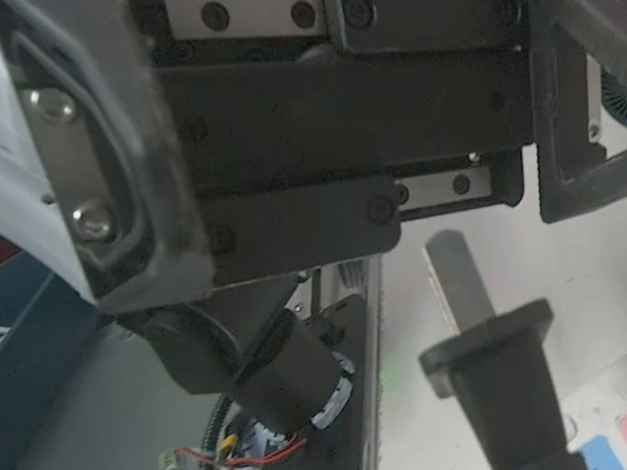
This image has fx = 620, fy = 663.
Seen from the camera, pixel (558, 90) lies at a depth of 155 mm.
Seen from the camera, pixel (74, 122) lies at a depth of 126 mm.
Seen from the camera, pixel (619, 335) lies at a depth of 316 mm.
